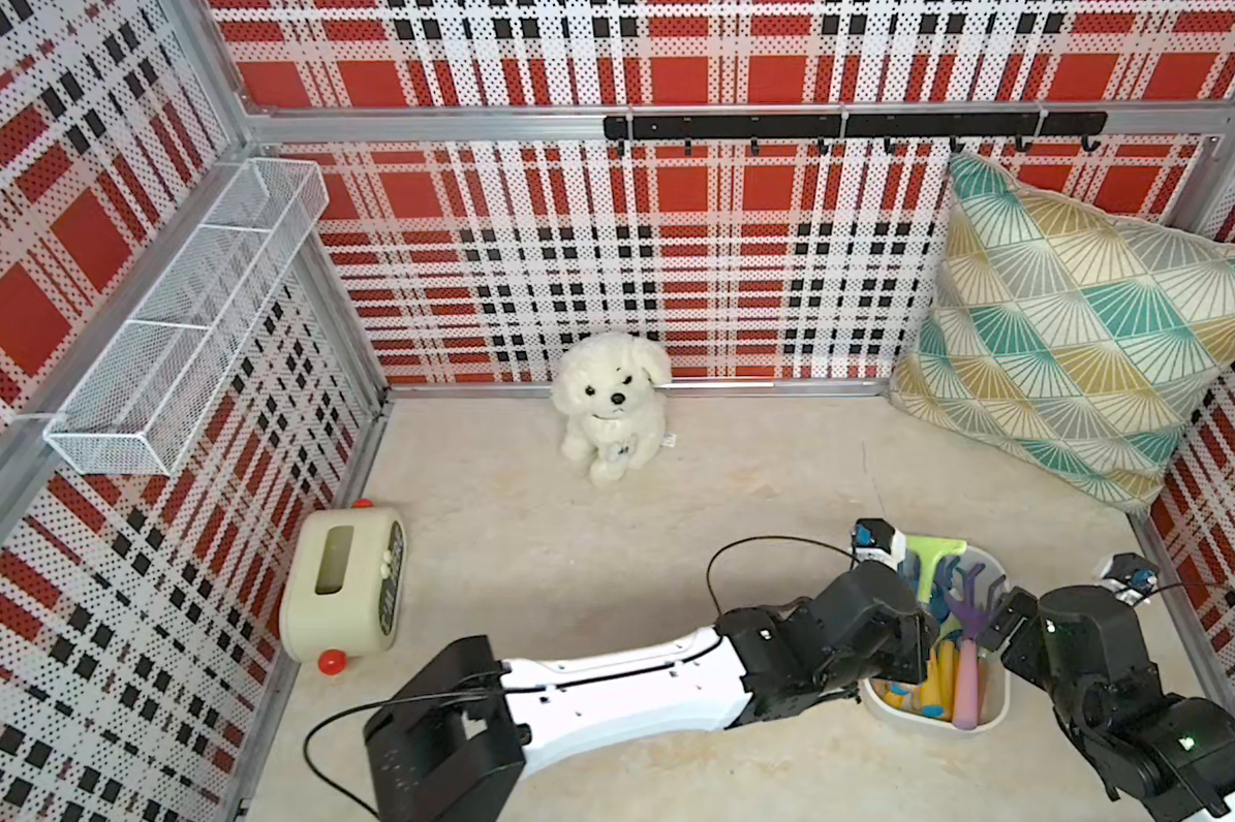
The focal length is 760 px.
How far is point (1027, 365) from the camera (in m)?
0.978
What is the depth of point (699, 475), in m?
1.141
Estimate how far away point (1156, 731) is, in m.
0.525
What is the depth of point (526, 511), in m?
1.078
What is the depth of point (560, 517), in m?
1.089
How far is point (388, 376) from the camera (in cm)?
126.9
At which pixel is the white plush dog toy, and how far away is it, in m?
(608, 391), 0.995 m
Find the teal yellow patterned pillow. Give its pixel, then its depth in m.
(1072, 334), 0.924 m
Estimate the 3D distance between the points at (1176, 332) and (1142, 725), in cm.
53.1
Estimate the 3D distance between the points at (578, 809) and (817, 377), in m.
0.771
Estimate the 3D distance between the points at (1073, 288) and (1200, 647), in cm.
51.2
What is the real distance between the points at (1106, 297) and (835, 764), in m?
0.633
